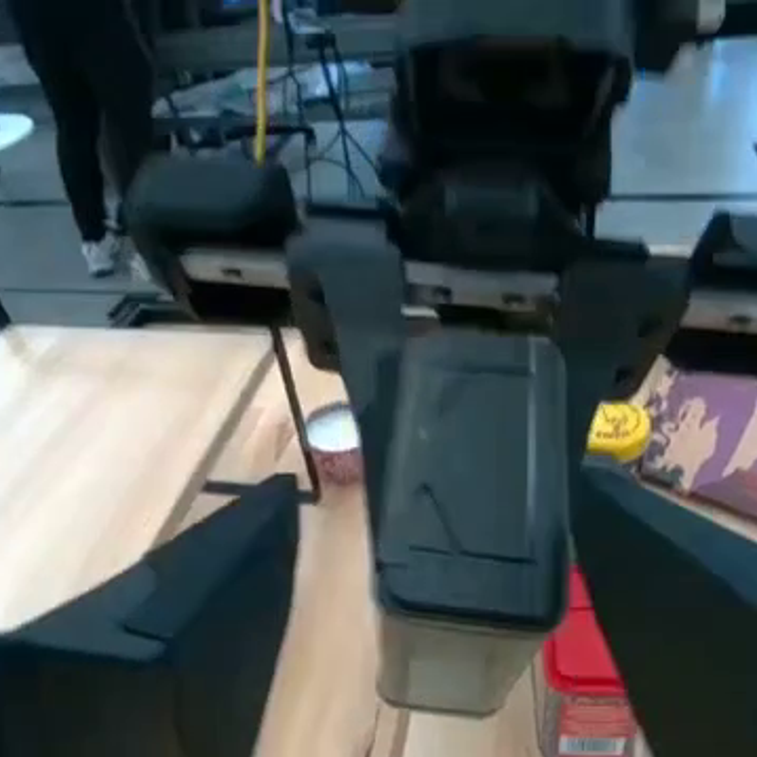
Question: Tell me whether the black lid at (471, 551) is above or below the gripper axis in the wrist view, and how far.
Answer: 0.2 inches down

